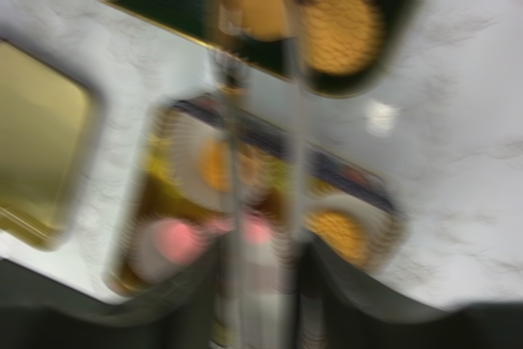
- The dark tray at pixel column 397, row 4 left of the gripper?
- No
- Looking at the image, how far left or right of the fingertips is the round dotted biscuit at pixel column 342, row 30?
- Close to 1.8 inches to the right.
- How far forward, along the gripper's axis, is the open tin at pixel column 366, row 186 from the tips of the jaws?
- 2.6 inches or so.
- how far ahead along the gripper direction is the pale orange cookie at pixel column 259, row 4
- 5.6 inches or so.
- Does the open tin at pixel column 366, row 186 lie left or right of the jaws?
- Right.
